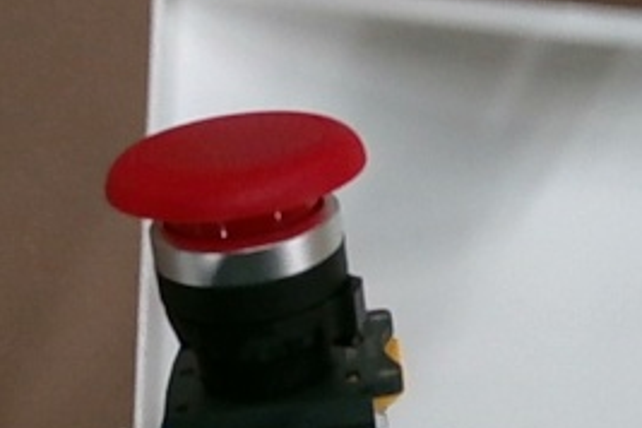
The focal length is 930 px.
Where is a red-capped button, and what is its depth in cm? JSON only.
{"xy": [236, 179], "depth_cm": 13.1}
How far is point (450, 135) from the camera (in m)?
0.234
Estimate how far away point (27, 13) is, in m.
0.346
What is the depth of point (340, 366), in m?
0.146
